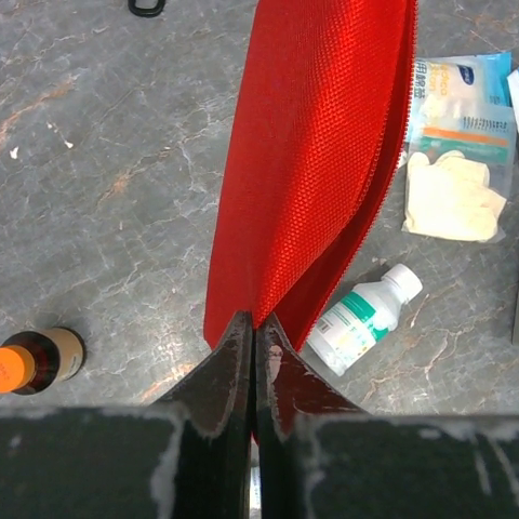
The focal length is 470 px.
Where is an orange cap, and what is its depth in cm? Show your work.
Position in the image: (7, 364)
Edges: (0, 347), (14, 389)
Apparent size = sqrt((14 - 0)**2 + (389 - 347)**2) = 44 px
Real size ~ 2.8 cm
Distance from the camera = focal length * real size / apparent size = 470 * 2.8 / 44 = 29.9 cm
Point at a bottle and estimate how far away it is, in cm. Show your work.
Position in the image: (357, 321)
Edges: (319, 356), (413, 273)
Apparent size = sqrt((413 - 319)**2 + (356 - 273)**2) = 125 px
Real size ~ 10.1 cm
Distance from the camera = focal length * real size / apparent size = 470 * 10.1 / 125 = 38.0 cm
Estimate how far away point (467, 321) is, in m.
0.407
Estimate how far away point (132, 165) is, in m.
0.407
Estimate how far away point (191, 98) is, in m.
0.415
